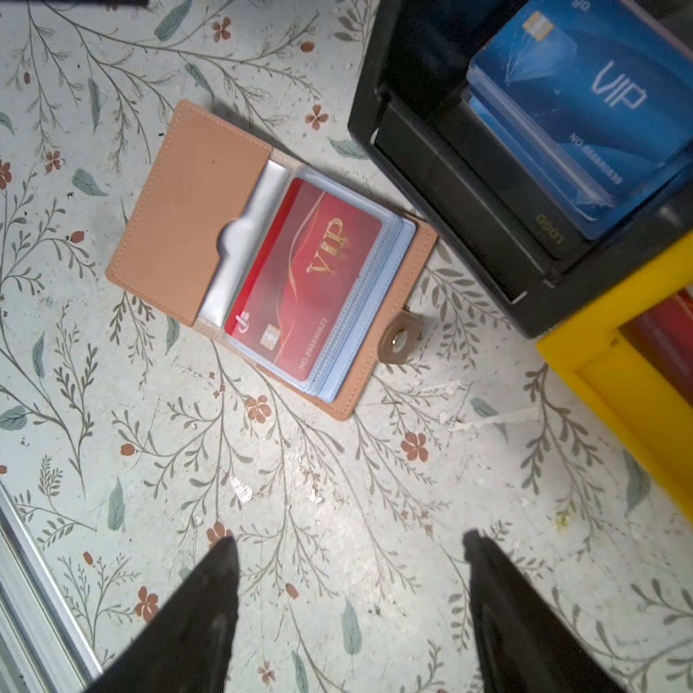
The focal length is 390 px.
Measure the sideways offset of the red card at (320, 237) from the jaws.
2.2 cm left
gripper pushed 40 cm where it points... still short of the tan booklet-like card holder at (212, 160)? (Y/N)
N
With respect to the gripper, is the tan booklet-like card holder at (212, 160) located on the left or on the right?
left
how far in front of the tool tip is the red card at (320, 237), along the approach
approx. 14.0 cm
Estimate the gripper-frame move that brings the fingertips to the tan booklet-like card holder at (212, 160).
8.4 cm left, 7.5 cm up, 17.3 cm forward
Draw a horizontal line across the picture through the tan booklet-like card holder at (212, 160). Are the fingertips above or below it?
below
